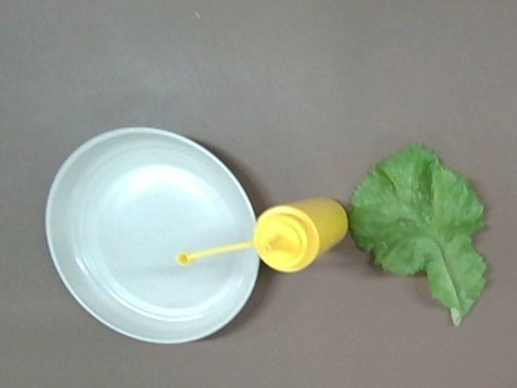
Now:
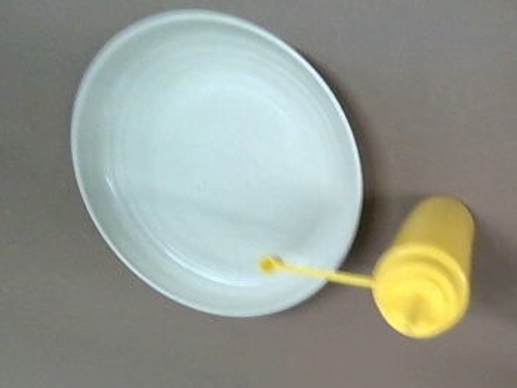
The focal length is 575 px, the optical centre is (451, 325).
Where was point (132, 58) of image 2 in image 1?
[75, 179]
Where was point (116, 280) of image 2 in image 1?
[109, 348]
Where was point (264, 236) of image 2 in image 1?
[202, 274]
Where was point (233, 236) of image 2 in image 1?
[180, 282]
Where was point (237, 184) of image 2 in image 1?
[172, 243]
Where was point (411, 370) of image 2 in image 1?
[344, 341]
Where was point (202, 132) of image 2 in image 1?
[137, 215]
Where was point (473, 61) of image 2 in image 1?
[300, 101]
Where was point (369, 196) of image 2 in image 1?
hidden
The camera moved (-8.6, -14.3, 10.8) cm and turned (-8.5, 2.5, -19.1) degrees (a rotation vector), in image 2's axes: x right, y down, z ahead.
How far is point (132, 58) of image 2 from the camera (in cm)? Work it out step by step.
Match in image 1: (75, 179)
Lens distortion: small
With the camera's turn undone = (75, 179) rotated by (8.5, -2.5, 19.1) degrees = (102, -55)
Parallax in y = -55 − 58 = -113 px
Pixels from centre = -55 − 325 = -380 px
Depth = (focal length × move down − pixels from centre × move ahead) / parallax = (575 × (-14.3) − (-380) × 10.8) / (-113) = (-8222.5 − (-4104)) / (-113) = -4118.5 / (-113) = 36.4 cm
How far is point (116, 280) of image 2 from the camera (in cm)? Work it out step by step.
Match in image 1: (109, 348)
Lens distortion: small
With the camera's turn undone = (109, 348) rotated by (8.5, -2.5, 19.1) degrees = (94, 140)
Parallax in y = 140 − 280 = -140 px
Pixels from centre = 140 − 325 = -185 px
Depth = (focal length × move down − pixels from centre × move ahead) / parallax = (575 × (-14.3) − (-185) × 10.8) / (-140) = (-8222.5 − (-1998)) / (-140) = -6224.5 / (-140) = 44.5 cm
